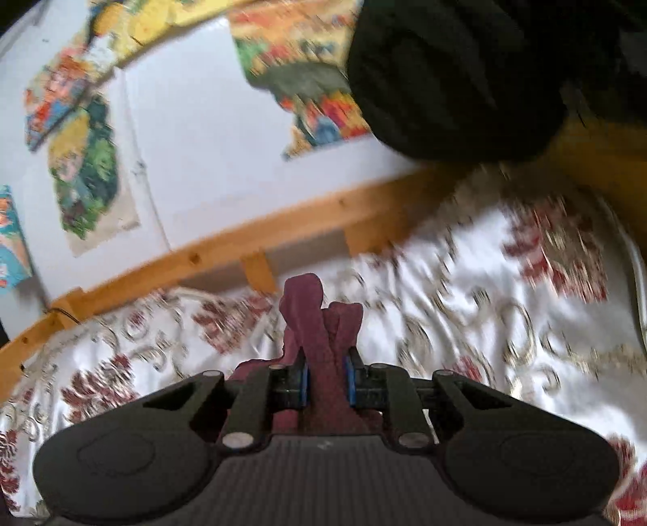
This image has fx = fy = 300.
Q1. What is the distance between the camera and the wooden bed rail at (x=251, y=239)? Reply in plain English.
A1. 20.7 inches, roughly.

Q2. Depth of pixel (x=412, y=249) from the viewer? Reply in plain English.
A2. Looks like 17.0 inches.

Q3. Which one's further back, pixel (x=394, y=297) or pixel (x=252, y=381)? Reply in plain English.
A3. Farther: pixel (x=394, y=297)

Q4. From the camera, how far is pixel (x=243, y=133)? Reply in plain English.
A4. Pixel (x=243, y=133) sits about 20.8 inches away.

